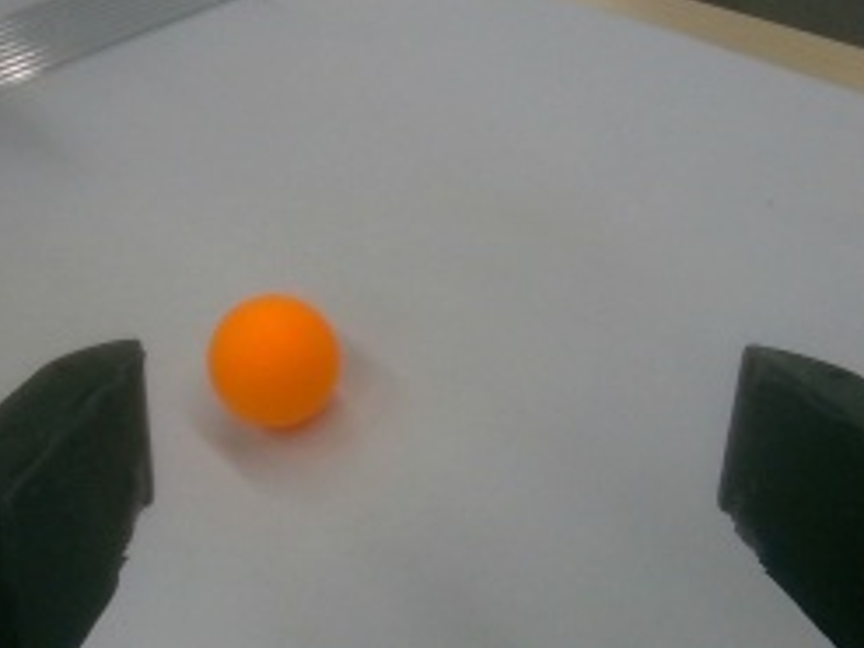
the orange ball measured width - 37 millimeters.
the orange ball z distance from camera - 218 millimeters.
